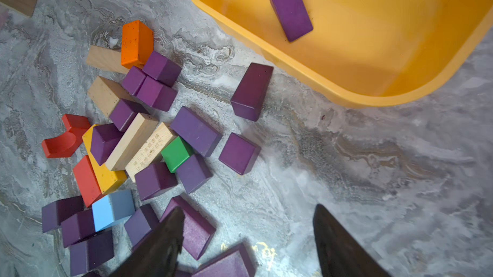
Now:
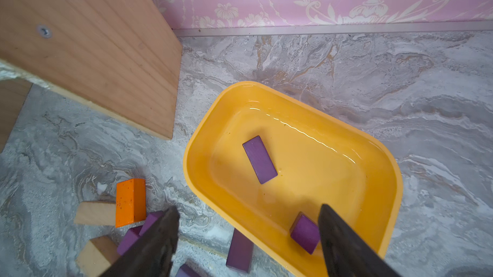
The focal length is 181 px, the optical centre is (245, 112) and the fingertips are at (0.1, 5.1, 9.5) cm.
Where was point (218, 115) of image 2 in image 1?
out of view
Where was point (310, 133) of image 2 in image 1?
out of view
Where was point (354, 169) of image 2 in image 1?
[424, 2]
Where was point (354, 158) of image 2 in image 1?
out of view
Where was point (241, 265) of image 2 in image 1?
[249, 98]
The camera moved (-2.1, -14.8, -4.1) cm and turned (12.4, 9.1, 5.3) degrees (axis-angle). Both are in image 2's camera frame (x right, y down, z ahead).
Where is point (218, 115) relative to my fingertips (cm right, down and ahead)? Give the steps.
Same point in image 1: out of view, so can't triangulate
Depth ≈ 28.0 cm
Right of the camera = (x − centre x) × depth / focal length = (218 − 245) × 28.0 / 181 = -4.2 cm
Down from the camera = (y − centre y) × depth / focal length = (115 − 112) × 28.0 / 181 = 0.5 cm
From the fingertips = (right, down, depth) − fingertips = (-4.2, 0.5, 28.0) − (0.1, 5.1, 9.5) = (-4.3, -4.6, 18.5) cm
Between the fingers? no
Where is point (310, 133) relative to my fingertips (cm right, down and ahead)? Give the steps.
Same point in image 1: out of view, so can't triangulate
Depth ≈ 28.2 cm
Right of the camera ≈ 10.1 cm
Down from the camera ≈ 3.0 cm
From the fingertips = (right, down, depth) − fingertips = (10.1, 3.0, 28.2) − (0.1, 5.1, 9.5) = (10.0, -2.1, 18.7) cm
Between the fingers? no
